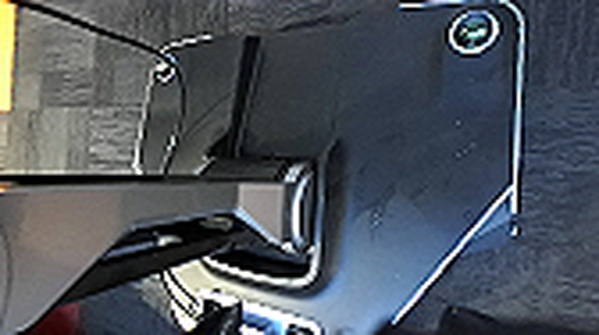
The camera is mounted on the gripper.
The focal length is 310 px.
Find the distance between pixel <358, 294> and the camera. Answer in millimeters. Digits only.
414
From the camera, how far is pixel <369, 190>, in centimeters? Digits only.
42.9
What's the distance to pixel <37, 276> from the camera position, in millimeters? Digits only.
165
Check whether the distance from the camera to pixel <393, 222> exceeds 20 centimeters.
Yes
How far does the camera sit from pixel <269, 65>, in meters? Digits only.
0.582
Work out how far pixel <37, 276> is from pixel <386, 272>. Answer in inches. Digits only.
14.2
